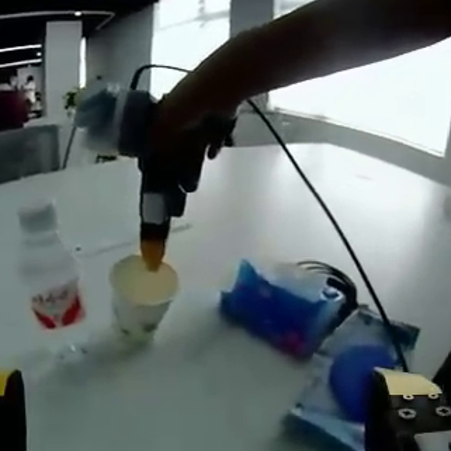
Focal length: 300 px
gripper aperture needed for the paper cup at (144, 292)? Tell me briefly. Somewhere near 6.5 cm.
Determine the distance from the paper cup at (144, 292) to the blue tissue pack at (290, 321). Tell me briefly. About 17.2 cm, straight-line.
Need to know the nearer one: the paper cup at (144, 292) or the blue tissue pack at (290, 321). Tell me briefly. Looks like the paper cup.
